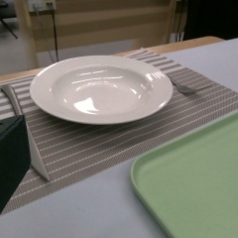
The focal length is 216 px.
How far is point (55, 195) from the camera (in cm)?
20.8
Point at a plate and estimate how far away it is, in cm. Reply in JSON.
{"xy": [100, 86], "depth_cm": 36.9}
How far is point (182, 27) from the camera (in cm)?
189.9
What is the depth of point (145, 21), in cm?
180.4
